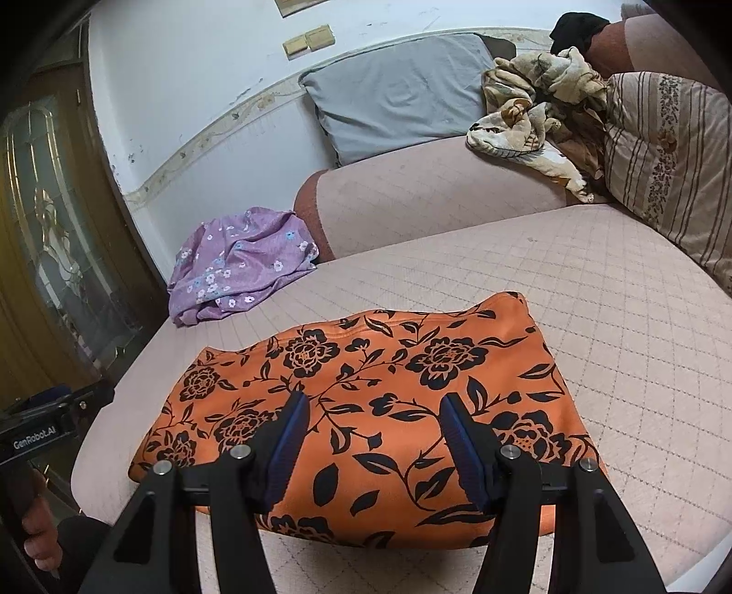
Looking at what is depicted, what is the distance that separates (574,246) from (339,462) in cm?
46.7

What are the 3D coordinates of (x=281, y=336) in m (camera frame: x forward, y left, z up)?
(0.374, 0.124, -0.022)

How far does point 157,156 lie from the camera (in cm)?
79.8

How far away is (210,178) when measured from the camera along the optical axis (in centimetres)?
86.7

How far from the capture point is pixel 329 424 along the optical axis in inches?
8.59

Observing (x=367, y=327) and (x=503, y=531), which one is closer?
(x=503, y=531)

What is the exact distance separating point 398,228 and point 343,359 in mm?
423

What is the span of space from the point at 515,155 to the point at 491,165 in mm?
67

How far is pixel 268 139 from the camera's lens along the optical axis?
2.558ft

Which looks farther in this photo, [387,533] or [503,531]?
[387,533]

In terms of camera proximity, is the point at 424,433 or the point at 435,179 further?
the point at 435,179

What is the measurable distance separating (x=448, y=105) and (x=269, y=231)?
593 mm

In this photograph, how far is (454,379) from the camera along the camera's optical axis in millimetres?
221

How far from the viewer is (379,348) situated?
0.310 meters

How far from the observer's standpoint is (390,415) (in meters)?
0.211

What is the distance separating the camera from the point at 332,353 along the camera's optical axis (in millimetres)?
323

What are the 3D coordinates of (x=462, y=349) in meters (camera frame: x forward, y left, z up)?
(0.253, -0.085, -0.027)
